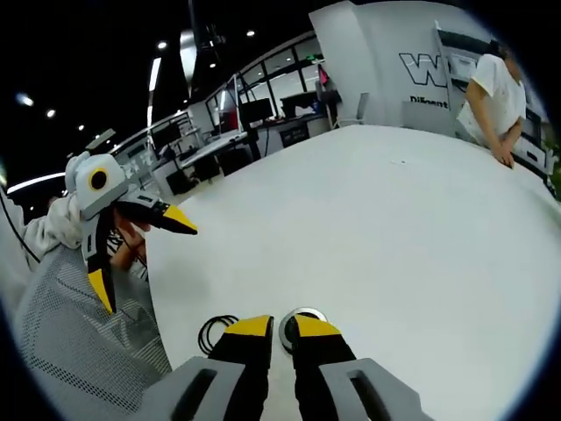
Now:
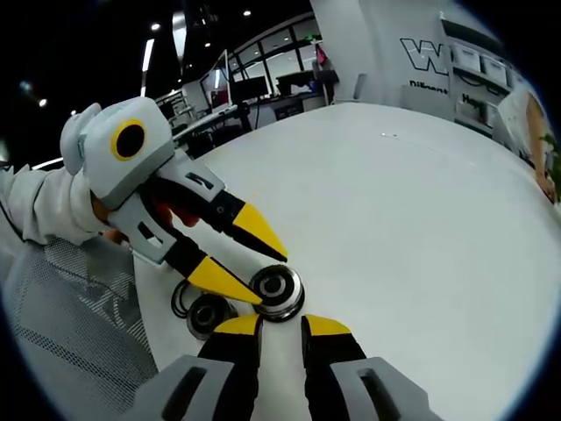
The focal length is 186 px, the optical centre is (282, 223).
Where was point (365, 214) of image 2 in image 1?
[378, 251]
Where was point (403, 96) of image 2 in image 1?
[404, 113]
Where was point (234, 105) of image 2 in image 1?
[244, 132]
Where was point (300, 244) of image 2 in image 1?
[320, 283]
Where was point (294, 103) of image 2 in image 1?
[298, 125]
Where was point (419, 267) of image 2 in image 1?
[427, 299]
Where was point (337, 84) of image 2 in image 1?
[340, 104]
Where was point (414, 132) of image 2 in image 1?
[419, 156]
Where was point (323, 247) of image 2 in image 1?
[341, 286]
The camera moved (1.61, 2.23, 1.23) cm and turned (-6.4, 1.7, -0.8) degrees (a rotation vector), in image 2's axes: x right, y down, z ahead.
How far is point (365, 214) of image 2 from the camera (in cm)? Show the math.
In image 1: (378, 251)
Lens distortion: too large to triangulate
Estimated depth ≈ 19.2 cm
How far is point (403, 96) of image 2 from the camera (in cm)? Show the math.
In image 1: (404, 113)
Lens distortion: too large to triangulate
Estimated depth ≈ 119.0 cm
